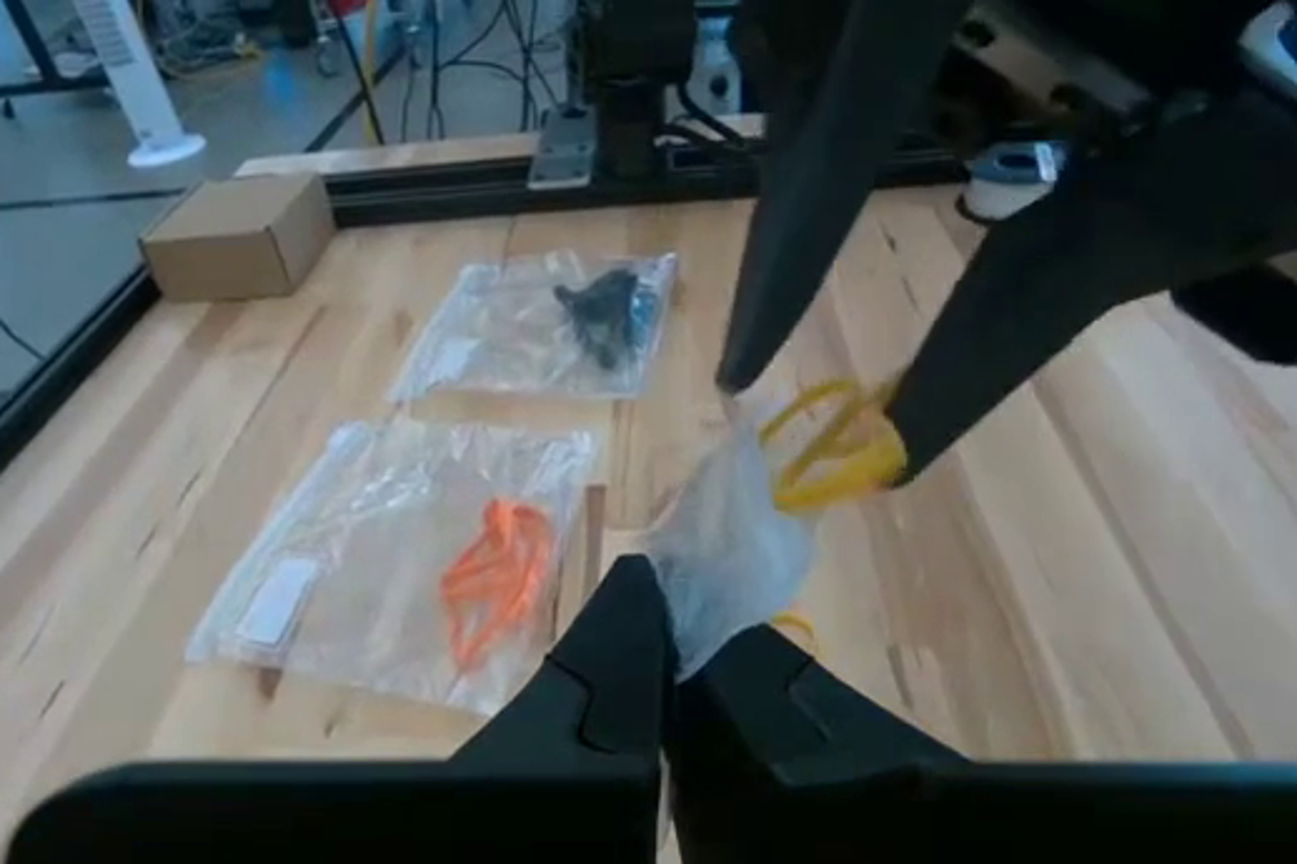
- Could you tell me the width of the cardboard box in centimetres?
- I'd estimate 14 cm.
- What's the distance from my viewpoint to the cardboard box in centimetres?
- About 58 cm.
